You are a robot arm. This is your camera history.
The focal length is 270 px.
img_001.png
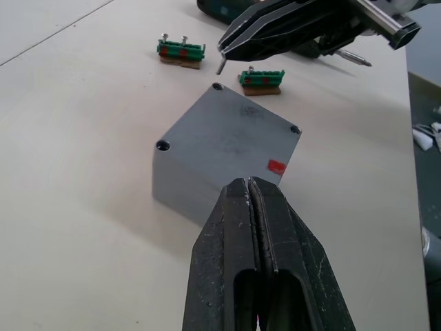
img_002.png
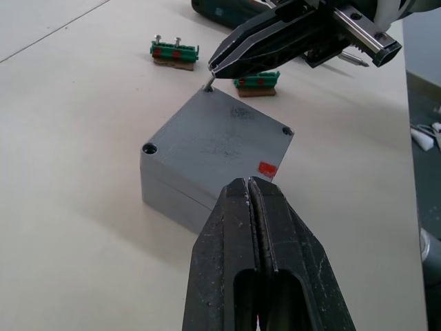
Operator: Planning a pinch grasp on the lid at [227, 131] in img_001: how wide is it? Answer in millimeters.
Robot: 68 mm
